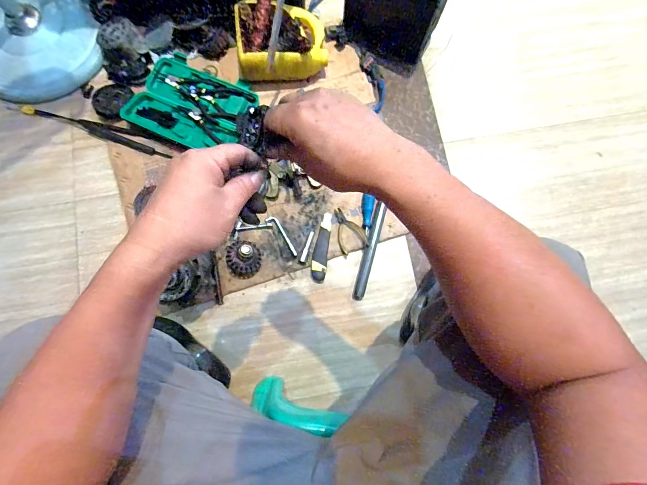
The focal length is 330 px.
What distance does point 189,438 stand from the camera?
35.2cm

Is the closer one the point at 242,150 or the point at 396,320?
the point at 242,150

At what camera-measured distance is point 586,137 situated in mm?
864

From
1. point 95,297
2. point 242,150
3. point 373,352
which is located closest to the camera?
point 95,297

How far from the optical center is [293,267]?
2.639ft

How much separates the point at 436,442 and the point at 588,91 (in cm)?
106.5

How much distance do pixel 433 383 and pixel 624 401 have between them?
177mm

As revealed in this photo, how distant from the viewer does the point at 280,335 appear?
789 mm

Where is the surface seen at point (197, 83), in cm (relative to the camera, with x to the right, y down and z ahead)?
(-33.2, -41.9, 87.2)

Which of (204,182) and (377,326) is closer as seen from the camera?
(204,182)

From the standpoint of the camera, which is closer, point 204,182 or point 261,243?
point 204,182

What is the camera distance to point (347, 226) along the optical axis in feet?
2.677

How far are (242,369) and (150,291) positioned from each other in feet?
1.969

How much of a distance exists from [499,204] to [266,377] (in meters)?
0.724

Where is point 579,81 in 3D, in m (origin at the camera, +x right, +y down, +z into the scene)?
(0.741, -0.465, 0.955)

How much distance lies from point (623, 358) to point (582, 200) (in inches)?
31.06

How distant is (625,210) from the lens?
834mm

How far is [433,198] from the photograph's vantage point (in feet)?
0.809

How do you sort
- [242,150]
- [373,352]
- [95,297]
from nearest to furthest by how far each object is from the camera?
[95,297], [242,150], [373,352]

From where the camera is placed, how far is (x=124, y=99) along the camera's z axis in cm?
87.7

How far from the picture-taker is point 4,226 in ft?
2.722

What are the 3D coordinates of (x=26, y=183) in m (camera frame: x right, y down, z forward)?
(-0.774, -0.154, 0.862)

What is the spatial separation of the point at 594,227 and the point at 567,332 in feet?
2.612
